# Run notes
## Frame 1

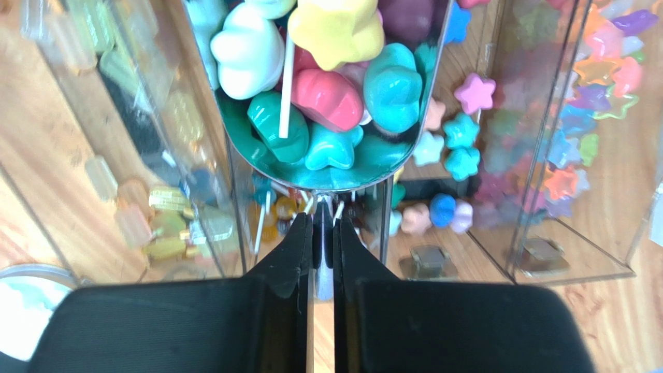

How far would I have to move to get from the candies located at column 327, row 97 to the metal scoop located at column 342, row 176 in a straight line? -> My estimate is 28 mm.
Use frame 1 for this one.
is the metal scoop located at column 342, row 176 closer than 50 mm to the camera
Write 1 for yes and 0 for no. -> 0
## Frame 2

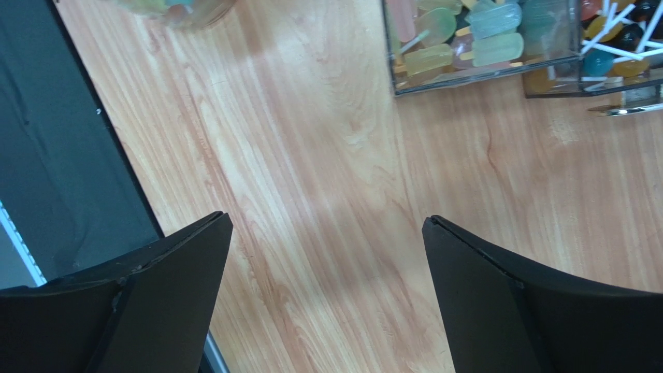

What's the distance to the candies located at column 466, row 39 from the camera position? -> Roughly 195 mm from the viewpoint.
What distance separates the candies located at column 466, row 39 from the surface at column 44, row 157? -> I get 316 mm.
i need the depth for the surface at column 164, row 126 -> It's 246 mm away.
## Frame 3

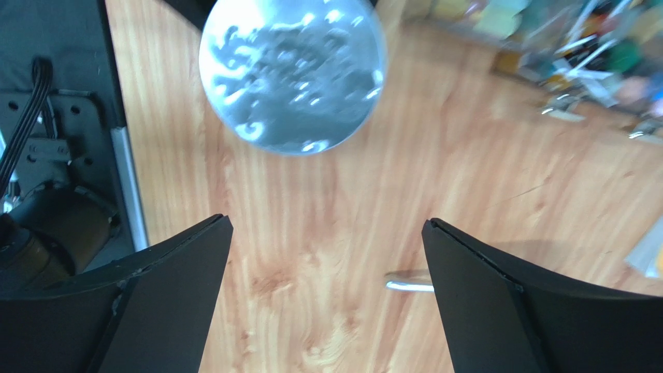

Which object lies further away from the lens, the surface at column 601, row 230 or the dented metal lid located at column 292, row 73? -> The surface at column 601, row 230, it's more distant.
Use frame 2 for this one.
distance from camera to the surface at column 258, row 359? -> Close to 282 mm.
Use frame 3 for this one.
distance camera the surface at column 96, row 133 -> Close to 254 mm.
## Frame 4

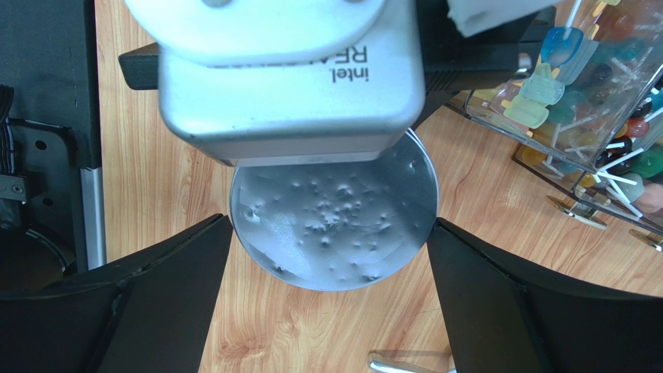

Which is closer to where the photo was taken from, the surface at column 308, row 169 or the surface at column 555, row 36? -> the surface at column 308, row 169
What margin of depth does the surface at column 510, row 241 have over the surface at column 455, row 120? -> 45 mm, approximately.
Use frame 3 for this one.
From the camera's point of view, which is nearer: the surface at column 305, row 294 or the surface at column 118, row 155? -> That would be the surface at column 118, row 155.
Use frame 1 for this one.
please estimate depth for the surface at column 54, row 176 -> About 216 mm from the camera.
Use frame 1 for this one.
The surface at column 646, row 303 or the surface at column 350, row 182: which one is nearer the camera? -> The surface at column 350, row 182, I think.
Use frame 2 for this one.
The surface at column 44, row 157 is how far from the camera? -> I'd say 258 mm.
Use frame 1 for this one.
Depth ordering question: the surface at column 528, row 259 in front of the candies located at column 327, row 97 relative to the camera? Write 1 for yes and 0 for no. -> 0
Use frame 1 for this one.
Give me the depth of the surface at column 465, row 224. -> Roughly 236 mm.
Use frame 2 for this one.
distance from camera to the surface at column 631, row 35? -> It's about 178 mm away.
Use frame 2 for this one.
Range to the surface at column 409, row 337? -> Somewhere near 259 mm.
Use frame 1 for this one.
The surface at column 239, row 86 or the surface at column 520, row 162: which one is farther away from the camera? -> It would be the surface at column 520, row 162.
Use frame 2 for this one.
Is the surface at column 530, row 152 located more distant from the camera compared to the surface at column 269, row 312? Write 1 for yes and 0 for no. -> 0
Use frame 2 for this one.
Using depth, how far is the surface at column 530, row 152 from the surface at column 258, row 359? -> I'd say 264 mm.
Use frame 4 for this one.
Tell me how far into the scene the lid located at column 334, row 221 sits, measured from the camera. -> Around 132 mm.
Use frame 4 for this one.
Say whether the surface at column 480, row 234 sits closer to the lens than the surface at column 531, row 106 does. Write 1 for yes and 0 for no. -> 0
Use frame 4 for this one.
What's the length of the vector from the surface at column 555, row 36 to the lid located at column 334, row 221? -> It comes to 181 mm.
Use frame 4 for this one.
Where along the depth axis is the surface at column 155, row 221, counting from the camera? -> Estimated at 244 mm.
